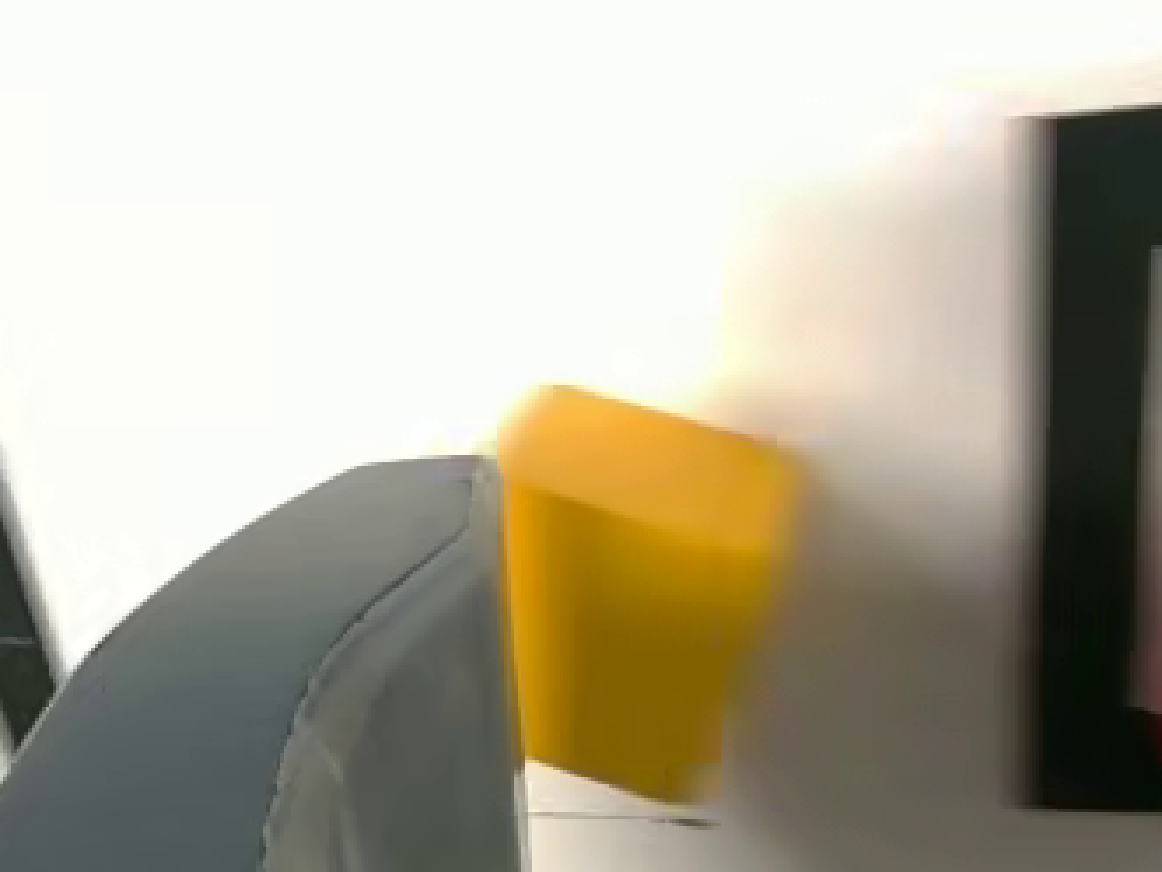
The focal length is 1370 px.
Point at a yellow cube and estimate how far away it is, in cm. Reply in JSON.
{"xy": [649, 523], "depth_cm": 17.2}
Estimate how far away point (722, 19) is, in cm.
18.1
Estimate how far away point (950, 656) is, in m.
0.212
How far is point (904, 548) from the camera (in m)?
0.206
